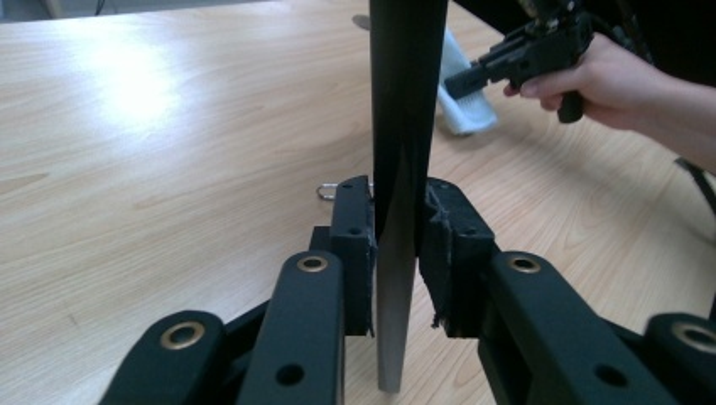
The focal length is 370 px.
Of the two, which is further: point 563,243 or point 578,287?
point 563,243

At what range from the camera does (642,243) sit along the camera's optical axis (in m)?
0.377

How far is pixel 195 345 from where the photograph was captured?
5.7 cm

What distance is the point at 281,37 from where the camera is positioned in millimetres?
439

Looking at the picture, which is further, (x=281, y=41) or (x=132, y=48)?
(x=281, y=41)

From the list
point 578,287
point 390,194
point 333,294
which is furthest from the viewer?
point 578,287

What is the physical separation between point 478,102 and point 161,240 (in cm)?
33.1

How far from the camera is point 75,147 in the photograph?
10.54 inches

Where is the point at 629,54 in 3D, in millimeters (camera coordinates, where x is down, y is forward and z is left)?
(-143, 352, -262)

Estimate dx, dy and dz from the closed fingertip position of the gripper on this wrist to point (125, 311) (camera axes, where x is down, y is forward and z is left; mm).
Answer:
(61, 98, 143)

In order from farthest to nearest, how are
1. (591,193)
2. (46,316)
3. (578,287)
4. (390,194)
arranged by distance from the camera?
(591,193)
(578,287)
(46,316)
(390,194)

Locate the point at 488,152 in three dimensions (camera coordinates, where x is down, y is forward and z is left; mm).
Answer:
(-55, 406, -145)

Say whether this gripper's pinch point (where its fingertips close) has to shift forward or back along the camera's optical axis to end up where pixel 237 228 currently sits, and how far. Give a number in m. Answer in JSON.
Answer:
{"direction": "forward", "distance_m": 0.151}

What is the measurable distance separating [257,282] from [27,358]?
11.9 centimetres

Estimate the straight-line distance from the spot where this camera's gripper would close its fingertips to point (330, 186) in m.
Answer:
0.202

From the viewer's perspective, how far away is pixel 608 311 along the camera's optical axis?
0.307 m

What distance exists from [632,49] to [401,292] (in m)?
0.419

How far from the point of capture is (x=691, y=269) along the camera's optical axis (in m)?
0.372

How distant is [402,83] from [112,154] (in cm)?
27.6

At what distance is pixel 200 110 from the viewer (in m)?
0.327

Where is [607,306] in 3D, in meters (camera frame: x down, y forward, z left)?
(0.089, 0.310, -0.213)

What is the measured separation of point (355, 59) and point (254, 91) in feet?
0.494

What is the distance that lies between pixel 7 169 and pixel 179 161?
10.4 centimetres

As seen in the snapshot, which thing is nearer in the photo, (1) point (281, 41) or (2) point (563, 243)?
(2) point (563, 243)

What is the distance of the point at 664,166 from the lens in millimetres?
497

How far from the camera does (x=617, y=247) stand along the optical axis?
364mm

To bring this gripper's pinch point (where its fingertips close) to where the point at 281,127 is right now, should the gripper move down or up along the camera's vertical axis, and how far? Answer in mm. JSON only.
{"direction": "up", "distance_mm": 72}
